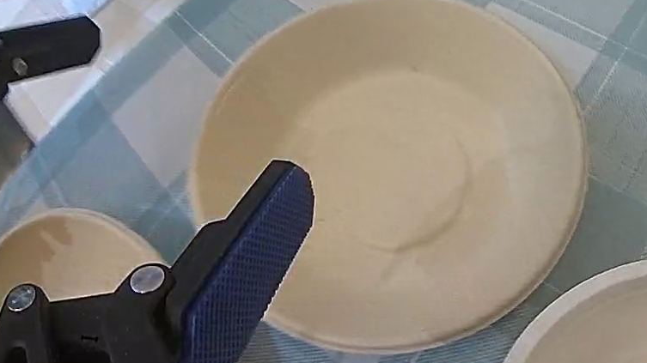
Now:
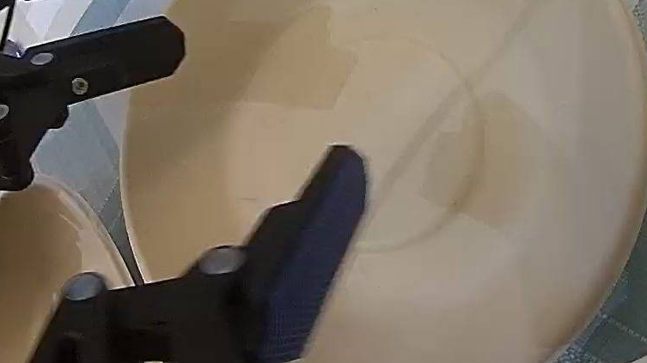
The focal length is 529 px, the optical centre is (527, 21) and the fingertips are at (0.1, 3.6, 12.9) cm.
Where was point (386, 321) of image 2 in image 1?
[390, 296]
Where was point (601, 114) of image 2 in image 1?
[552, 154]
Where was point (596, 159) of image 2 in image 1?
[549, 181]
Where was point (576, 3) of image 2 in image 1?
[535, 88]
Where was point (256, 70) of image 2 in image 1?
[293, 131]
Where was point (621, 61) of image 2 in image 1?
[564, 122]
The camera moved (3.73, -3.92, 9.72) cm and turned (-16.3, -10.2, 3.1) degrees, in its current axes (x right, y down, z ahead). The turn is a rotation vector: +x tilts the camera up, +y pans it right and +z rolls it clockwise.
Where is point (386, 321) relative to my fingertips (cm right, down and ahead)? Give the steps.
In image 1: (390, 296)
Lens distortion: large, but it has little effect on this depth
Without the rotation = (390, 296) rotated by (16.3, 10.2, -3.1) degrees = (505, 124)
Shift in y = 124 - 321 = -197 px
Pixels from centre = 124 - 21 = 103 px
Depth = (focal length · move down - pixels from centre · move ahead) / shift = (529 · (-3.92) - 103 · 9.72) / (-197) = (-2073.68 - 1001.16) / (-197) = -3074.84 / (-197) = 15.6 cm
Right of the camera ≈ -4.8 cm
Down from the camera ≈ 10.3 cm
From the fingertips = (right, down, depth) - fingertips = (-4.8, 10.3, 15.6) - (0.1, 3.6, 12.9) = (-4.9, 6.7, 2.7) cm
Between the fingers? no
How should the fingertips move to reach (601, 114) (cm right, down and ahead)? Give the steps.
In image 1: (552, 154)
Lens distortion: small
Without the rotation = (552, 154) rotated by (16.3, 10.2, -3.1) degrees = (650, -2)
Shift in y = -2 - 114 = -116 px
Pixels from centre = -2 - 21 = -23 px
Depth = (focal length · move down - pixels from centre · move ahead) / shift = (529 · (-3.92) - (-23) · 9.72) / (-116) = (-2073.68 - (-223.56)) / (-116) = -1850.12 / (-116) = 15.9 cm
Right of the camera = (x - centre x) · depth / focal length = (601 - 527) · 15.9 / 529 = 2.2 cm
Down from the camera = (y - centre y) · depth / focal length = (114 - 21) · 15.9 / 529 = 2.8 cm
From the fingertips = (right, down, depth) - fingertips = (2.2, 2.8, 15.9) - (0.1, 3.6, 12.9) = (2.1, -0.8, 3.0) cm
Between the fingers? no
